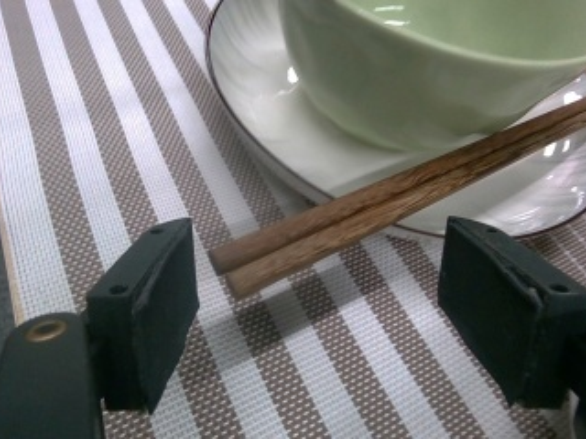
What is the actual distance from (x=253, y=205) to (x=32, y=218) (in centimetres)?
8.0

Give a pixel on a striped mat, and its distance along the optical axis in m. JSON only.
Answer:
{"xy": [77, 138], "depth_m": 0.160}

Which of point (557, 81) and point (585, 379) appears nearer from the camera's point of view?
point (585, 379)

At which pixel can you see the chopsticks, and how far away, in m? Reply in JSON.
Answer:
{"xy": [405, 189], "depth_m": 0.129}

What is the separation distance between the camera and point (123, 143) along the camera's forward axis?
0.163m

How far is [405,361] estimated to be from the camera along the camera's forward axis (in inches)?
5.36

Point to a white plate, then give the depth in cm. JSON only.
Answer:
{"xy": [259, 101], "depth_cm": 17.8}

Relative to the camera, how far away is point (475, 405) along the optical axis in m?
0.132

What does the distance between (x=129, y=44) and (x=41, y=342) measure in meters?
0.179

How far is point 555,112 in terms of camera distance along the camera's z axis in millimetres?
163

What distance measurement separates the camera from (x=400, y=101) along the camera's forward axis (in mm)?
128

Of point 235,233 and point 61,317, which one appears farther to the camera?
point 235,233

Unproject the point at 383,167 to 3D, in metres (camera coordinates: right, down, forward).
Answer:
(0.040, -0.023, 0.176)

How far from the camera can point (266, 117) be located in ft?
0.569

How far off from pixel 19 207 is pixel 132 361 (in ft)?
0.351

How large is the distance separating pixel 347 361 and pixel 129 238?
87 millimetres

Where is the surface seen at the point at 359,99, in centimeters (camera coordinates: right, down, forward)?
(2.2, -4.1, 13.5)

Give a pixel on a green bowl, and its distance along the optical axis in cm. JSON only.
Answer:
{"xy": [444, 63], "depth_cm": 11.0}

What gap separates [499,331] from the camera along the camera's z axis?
0.078 meters

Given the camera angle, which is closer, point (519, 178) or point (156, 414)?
point (156, 414)

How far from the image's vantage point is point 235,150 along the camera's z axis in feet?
0.565
